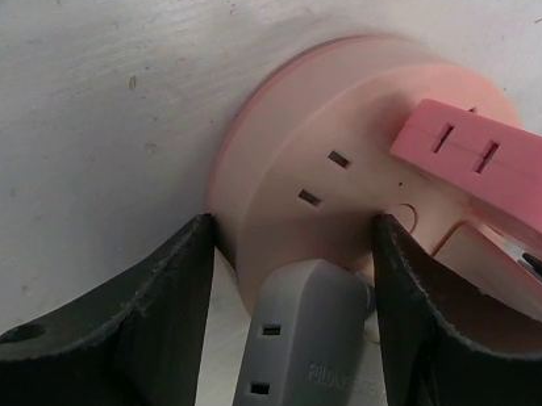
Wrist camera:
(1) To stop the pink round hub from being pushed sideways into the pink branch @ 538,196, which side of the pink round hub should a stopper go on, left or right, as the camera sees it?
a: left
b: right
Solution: b
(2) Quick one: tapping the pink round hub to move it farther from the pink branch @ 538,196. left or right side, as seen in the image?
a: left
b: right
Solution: b
